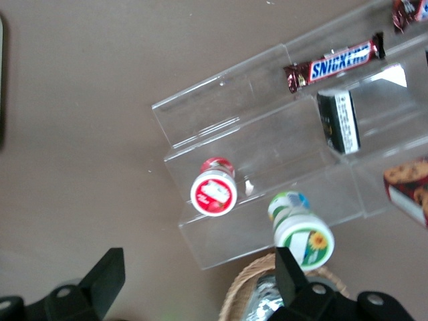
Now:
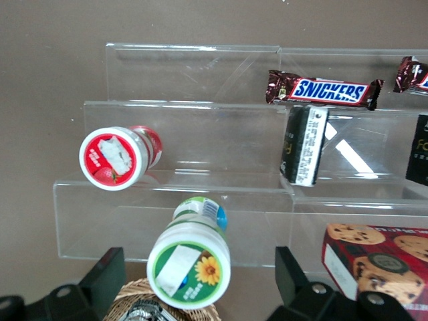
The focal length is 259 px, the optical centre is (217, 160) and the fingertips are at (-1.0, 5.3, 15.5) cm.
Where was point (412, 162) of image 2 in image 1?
out of view
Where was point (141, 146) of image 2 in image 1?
[228, 178]
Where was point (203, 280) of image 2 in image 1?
[317, 248]
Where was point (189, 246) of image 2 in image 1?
[300, 232]
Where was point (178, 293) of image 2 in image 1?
[304, 261]
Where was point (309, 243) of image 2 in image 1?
[375, 191]
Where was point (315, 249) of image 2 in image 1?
[381, 193]
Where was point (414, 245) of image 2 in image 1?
out of view
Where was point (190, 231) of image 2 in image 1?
[295, 222]
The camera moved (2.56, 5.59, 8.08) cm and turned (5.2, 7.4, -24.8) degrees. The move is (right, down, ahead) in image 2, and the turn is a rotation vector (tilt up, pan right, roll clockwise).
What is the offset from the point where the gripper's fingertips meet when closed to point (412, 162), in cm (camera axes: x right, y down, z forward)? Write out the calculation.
Match in image 1: out of view, so can't triangulate
Estimated depth: about 28.3 cm
Right of the camera: about 21.7 cm
Down from the camera: about 0.2 cm
From the fingertips = (right, down, depth) - fingertips = (21.7, 0.2, 28.3) - (-1.0, 5.3, 15.5) = (22.7, -5.1, 12.8) cm
Between the fingers? no
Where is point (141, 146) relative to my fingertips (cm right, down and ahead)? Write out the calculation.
Match in image 1: (228, 178)
Lens distortion: small
With the camera's turn undone = (228, 178) rotated by (-5.2, -7.4, 24.8) degrees = (182, 197)
Shift in y = 197 - 146 = 51 px
Pixels from centre = 197 - 160 = 37 px
Depth = (focal length * move down - pixels from centre * move ahead) / shift = (259 * 5.59 - 37 * 8.08) / 51 = (1447.81 - 298.96) / 51 = 1148.85 / 51 = 22.5 cm
Right of the camera = (x - centre x) * depth / focal length = (141 - 217) * 22.5 / 259 = -6.6 cm
Down from the camera = (y - centre y) * depth / focal length = (146 - 160) * 22.5 / 259 = -1.2 cm
From the fingertips = (right, down, depth) - fingertips = (-6.6, -1.2, 22.5) - (-1.0, 5.3, 15.5) = (-5.6, -6.5, 7.0) cm
Between the fingers? no
